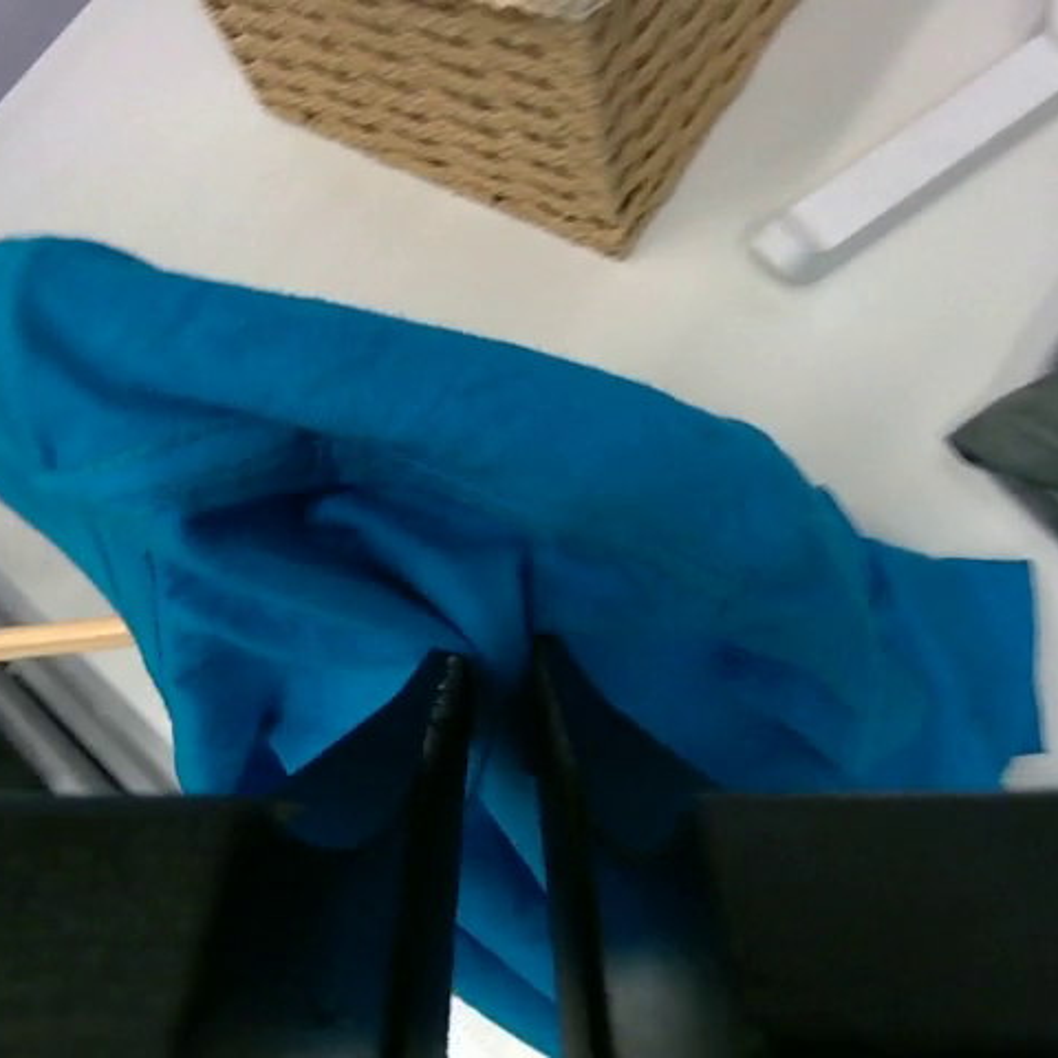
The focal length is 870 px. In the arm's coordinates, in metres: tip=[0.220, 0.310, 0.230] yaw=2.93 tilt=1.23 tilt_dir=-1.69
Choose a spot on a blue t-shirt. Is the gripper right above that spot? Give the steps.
Blue t-shirt: at (455, 508)
Going straight down, the gripper lands at: (496, 650)
Offset right in the picture ≈ 0.002 m
Offset up in the picture ≈ 0.013 m
Picture right, in the arm's axes = (cos(yaw), sin(yaw)) = (cos(2.93), sin(2.93)) = (-0.978, 0.210)
Picture up, in the arm's axes = (-sin(yaw), cos(yaw)) = (-0.210, -0.978)
Move = offset right × picture right + offset up × picture up = 0.002 × (-0.978, 0.210) + 0.013 × (-0.210, -0.978) = (-0.005, -0.012) m
Goal = tip + move = (0.220, 0.310) + (-0.005, -0.012) = (0.215, 0.298) m
Distance to move = √((-0.005)² + (-0.012)²) = 0.013 m
Lined up (within 0.02 m)? 0.013 < 0.02, so yes
